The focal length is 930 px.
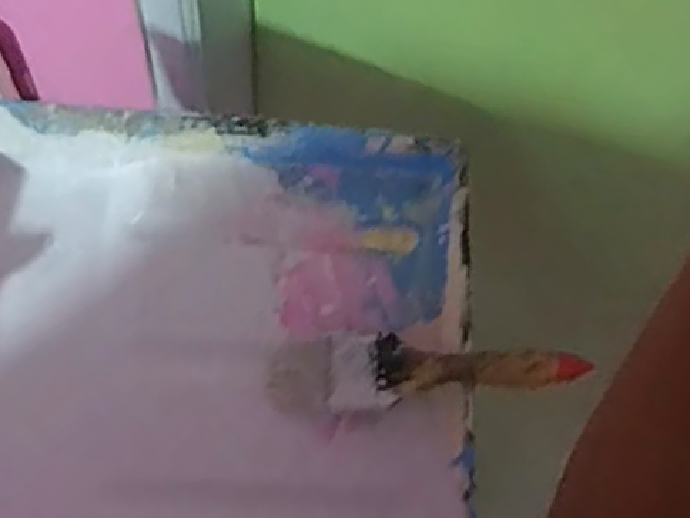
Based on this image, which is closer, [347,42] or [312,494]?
[312,494]

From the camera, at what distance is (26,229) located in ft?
2.000

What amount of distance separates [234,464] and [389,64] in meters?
0.332

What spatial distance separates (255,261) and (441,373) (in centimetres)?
13.9

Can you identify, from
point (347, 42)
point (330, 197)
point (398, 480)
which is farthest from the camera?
point (347, 42)

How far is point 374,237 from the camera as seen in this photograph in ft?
1.996

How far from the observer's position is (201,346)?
574 mm

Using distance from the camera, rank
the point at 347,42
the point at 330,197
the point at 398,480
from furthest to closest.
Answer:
the point at 347,42 → the point at 330,197 → the point at 398,480

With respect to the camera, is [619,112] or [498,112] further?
[498,112]

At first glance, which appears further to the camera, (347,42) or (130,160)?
(347,42)

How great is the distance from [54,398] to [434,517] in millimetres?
242

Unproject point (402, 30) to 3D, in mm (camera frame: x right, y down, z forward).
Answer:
(43, -170, 691)

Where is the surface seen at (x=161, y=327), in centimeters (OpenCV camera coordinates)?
(-11.6, 4.3, 58.2)

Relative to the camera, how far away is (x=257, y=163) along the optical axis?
24.29 inches

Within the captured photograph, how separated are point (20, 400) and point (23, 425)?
0.66 inches

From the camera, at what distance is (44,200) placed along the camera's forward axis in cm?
61.7

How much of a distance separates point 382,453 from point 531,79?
265mm

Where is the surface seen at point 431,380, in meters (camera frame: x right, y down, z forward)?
(0.050, 0.071, 0.550)

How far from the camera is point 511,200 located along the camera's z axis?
641 mm

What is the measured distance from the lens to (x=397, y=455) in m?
0.553

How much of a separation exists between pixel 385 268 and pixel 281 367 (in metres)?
0.095

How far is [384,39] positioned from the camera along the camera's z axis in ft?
2.322

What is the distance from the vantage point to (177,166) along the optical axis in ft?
2.007
